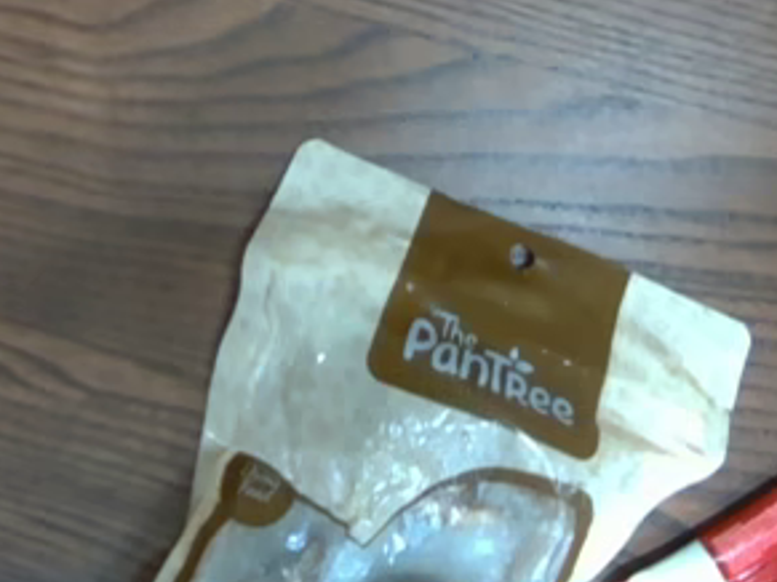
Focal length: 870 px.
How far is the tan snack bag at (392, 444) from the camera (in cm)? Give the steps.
Physical span ≈ 13.6 cm
Edges: (212, 388), (640, 522)
Span in pixels = √((640 − 212)² + (522 − 388)²) = 448 px
Distance = focal length × physical span / span in pixels = 870 × 13.6 / 448 = 26.4 cm
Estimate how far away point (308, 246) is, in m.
0.262
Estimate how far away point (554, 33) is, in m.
0.287
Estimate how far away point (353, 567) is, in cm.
25.5
